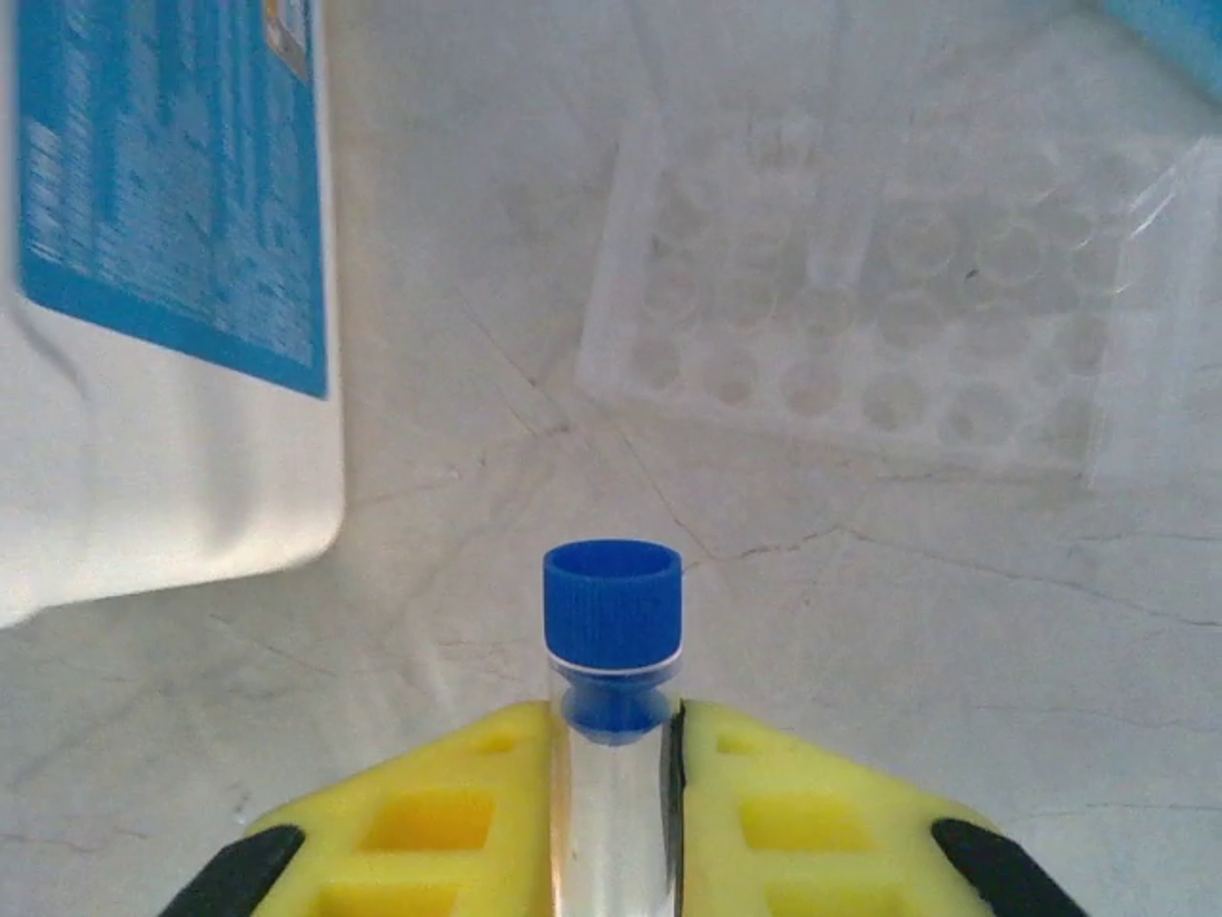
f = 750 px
Prompt: Reading the image from its left edge, does the blue cap at (613, 593) come later than the blue label at (172, 234)?
Response: yes

Prompt: To bring the camera into contact with one of the blue label at (172, 234) or the blue cap at (613, 593), which needs less travel?
Response: the blue cap

Prompt: Rotate the picture 90 degrees clockwise: which edge, top or bottom, is the blue label at (172, 234) now closer to?
Response: top

Prompt: If depth is the z coordinate along the optical axis, pointing away from the lens, is the depth of the blue label at (172, 234) lower than that of the blue cap at (613, 593)?
Response: no

